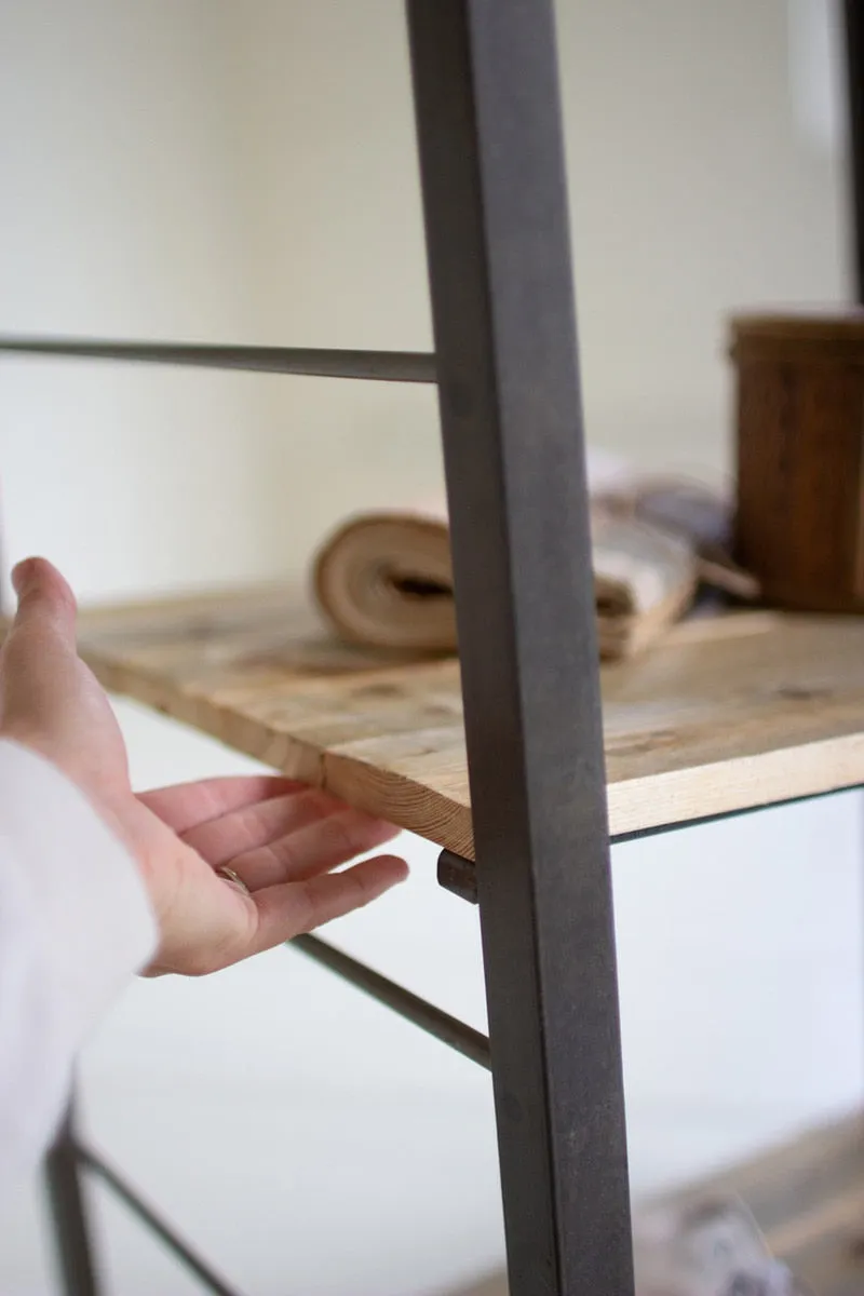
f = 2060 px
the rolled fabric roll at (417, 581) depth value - 1051 mm
